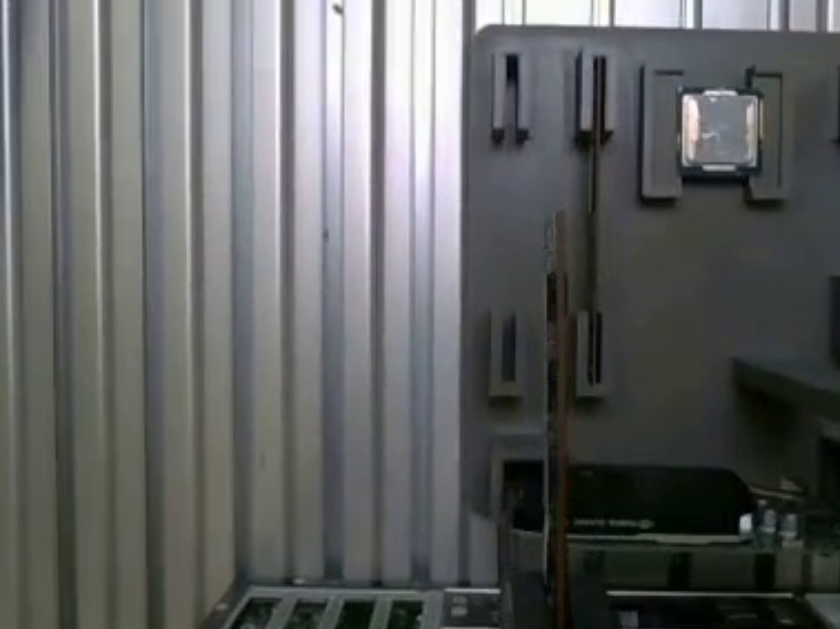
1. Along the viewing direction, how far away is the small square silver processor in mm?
368 millimetres.
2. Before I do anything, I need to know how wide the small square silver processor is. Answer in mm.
33 millimetres.
